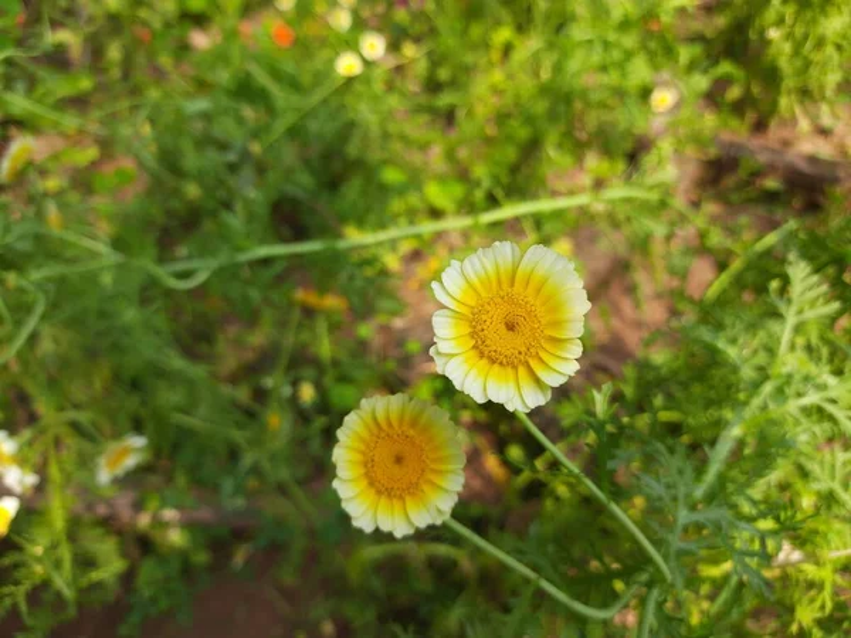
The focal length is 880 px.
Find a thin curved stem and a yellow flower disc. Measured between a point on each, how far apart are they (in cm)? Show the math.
Thin curved stem: pixel (541, 579), depth ≈ 28.3 cm
Yellow flower disc: pixel (509, 323), depth ≈ 27.3 cm
Difference in the image plane ≈ 8.3 cm
Depth difference = 28.3 - 27.3 = 1.0 cm
Total distance = √(difference in the image plane² + depth difference²) = √(8.3² + 1.0²) = 8.4 cm
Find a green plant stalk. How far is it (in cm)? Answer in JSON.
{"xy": [324, 245], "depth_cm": 39.1}
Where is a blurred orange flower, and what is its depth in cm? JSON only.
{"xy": [319, 299], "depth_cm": 47.5}
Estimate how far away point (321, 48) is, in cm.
54.1
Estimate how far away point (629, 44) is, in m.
0.457
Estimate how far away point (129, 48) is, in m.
0.565
